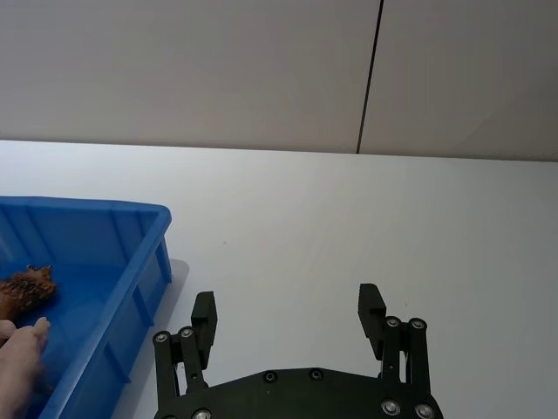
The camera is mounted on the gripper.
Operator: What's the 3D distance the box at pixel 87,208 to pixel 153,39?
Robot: The distance separating the box at pixel 87,208 and pixel 153,39 is roughly 279 millimeters.
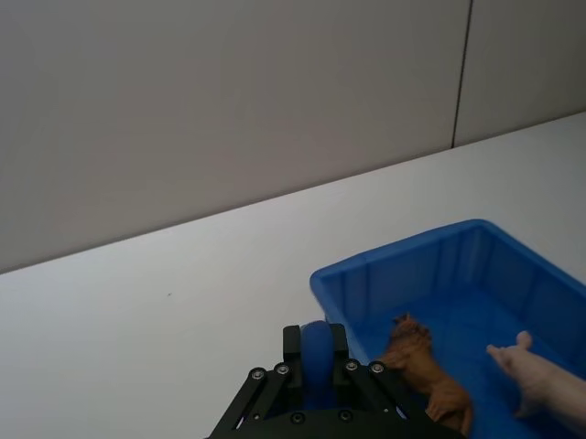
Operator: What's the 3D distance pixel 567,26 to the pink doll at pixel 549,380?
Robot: The distance separating pixel 567,26 and the pink doll at pixel 549,380 is roughly 613 millimeters.
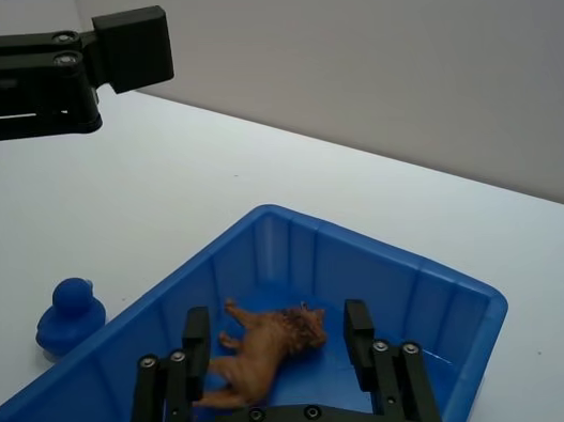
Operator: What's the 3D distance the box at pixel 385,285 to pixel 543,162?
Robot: The distance separating the box at pixel 385,285 and pixel 543,162 is roughly 273 millimeters.
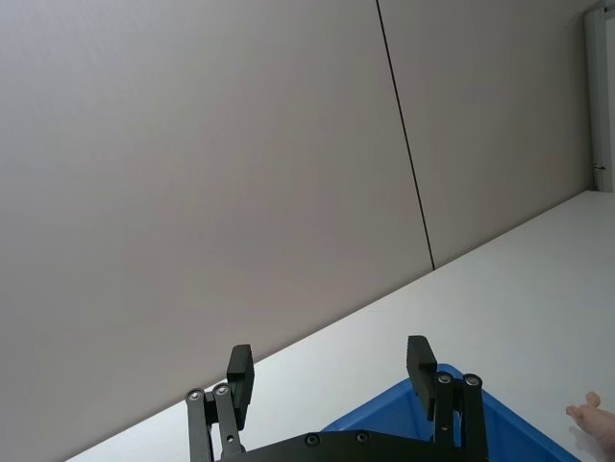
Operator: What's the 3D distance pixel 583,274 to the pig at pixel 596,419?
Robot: The distance separating pixel 583,274 and the pig at pixel 596,419 is roughly 313 millimeters.
